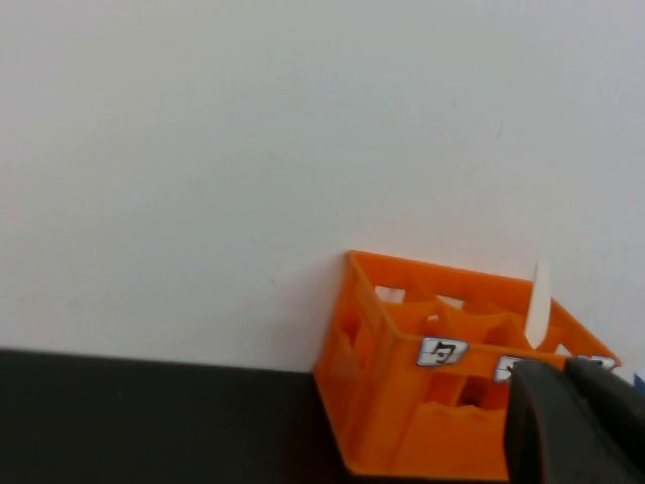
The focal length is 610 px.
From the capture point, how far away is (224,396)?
0.540 metres

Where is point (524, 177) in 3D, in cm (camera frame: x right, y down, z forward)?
(19.5, -6.8, 57.9)

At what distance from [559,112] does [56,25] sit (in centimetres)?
42.6

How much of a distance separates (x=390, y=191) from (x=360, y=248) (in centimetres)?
6.1

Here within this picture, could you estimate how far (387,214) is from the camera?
1.852 ft

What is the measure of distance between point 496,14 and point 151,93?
29.0cm

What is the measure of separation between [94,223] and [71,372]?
12.8 centimetres

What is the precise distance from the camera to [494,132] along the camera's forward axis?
554mm

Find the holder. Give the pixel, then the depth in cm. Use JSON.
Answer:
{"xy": [423, 403], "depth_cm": 47.8}

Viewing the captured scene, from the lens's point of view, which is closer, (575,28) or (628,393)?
(628,393)

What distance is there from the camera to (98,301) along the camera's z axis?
1.749 ft

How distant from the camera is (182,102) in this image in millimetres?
481

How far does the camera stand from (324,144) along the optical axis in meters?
0.521

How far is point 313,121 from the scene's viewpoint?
51.1 cm

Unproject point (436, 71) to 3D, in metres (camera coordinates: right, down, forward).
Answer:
(0.100, -0.152, 0.519)

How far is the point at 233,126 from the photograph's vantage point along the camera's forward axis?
497 millimetres

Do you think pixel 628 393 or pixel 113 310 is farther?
pixel 113 310
